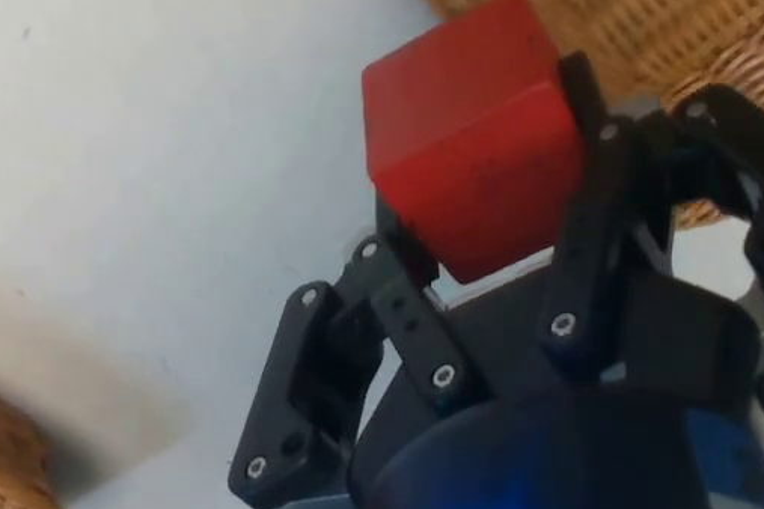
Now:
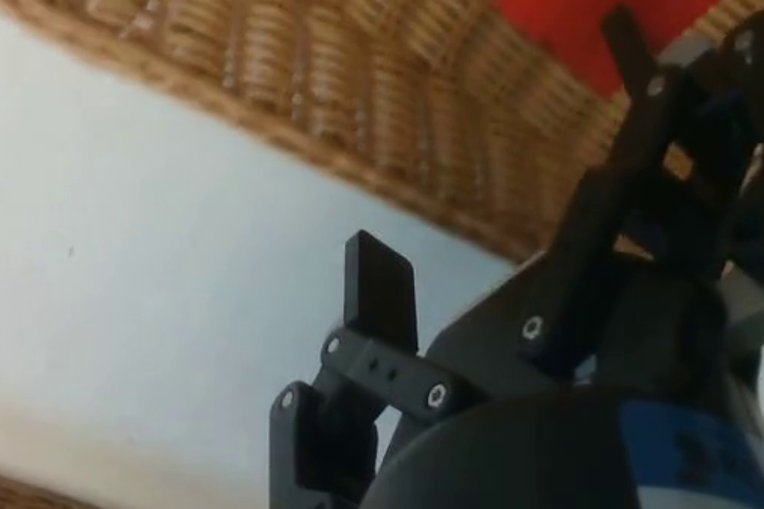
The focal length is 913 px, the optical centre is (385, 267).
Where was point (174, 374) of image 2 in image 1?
[92, 216]
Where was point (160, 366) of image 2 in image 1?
[80, 204]
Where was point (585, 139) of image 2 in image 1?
[598, 21]
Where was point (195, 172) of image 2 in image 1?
out of view
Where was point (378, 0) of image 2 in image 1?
out of view
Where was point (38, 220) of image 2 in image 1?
out of view
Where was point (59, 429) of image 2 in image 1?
out of view
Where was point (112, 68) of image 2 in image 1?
out of view
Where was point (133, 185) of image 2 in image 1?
out of view
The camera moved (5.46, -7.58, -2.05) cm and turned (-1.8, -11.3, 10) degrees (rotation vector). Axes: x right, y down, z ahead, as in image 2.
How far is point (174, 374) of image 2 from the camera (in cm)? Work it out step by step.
Match in image 1: (92, 216)
Lens distortion: small
Without the rotation = (92, 216) rotated by (1.8, 11.3, -10) degrees = (273, 224)
Shift in y = 224 - 374 = -150 px
Pixels from centre = 224 - 267 = -43 px
Depth = (focal length * move down - pixels from centre * move ahead) / shift = (913 * (-7.58) - (-43) * (-2.05)) / (-150) = (-6920.54 - 88.15) / (-150) = -7008.69 / (-150) = 46.7 cm
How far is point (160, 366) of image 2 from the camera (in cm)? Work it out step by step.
Match in image 1: (80, 204)
Lens distortion: small
Without the rotation = (80, 204) rotated by (1.8, 11.3, -10) degrees = (261, 215)
Shift in y = 215 - 366 = -151 px
Pixels from centre = 215 - 267 = -52 px
Depth = (focal length * move down - pixels from centre * move ahead) / shift = (913 * (-7.58) - (-52) * (-2.05)) / (-151) = (-6920.54 - 106.6) / (-151) = -7027.14 / (-151) = 46.5 cm
